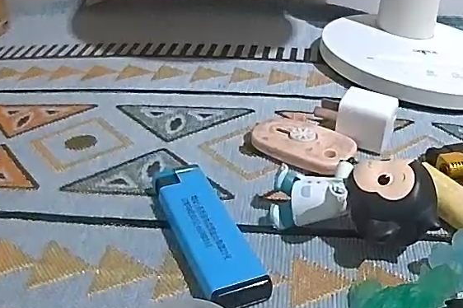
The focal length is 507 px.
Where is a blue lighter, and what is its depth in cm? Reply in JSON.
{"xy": [213, 239], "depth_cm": 19.8}
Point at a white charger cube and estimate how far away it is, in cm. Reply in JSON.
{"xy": [366, 111], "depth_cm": 26.5}
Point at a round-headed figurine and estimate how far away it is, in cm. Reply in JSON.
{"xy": [374, 194], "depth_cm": 19.9}
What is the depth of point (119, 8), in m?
0.44
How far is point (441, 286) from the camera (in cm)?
16.8
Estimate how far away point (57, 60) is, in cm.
35.6
